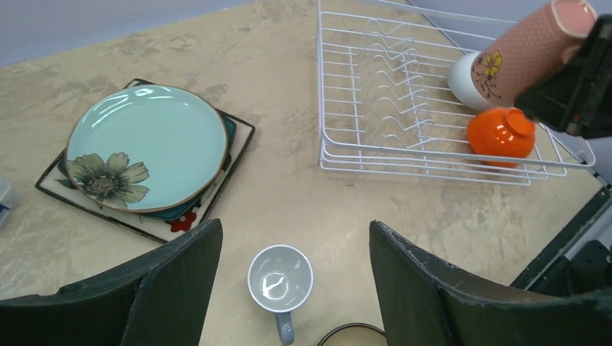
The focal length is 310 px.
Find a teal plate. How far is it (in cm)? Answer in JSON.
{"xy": [141, 167], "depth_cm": 41.0}
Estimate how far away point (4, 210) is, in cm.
36.4
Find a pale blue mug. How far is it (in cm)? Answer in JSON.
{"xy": [281, 277], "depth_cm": 37.3}
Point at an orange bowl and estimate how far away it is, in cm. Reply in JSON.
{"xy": [500, 129], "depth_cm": 49.5}
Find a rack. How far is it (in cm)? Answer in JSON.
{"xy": [394, 118], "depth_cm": 56.0}
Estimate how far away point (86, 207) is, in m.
0.389
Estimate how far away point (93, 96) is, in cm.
48.3
